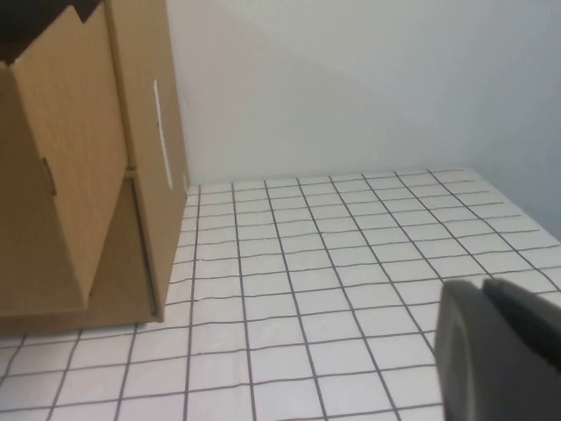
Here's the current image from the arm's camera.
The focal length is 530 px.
### Which one is closer to the lens, the plain white wall at column 351, row 79 or the spot at pixel column 64, row 113, in this image? It may not be in the frame, in which case answer 'can't see it'.
The spot at pixel column 64, row 113

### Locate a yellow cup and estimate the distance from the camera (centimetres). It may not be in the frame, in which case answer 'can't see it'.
can't see it

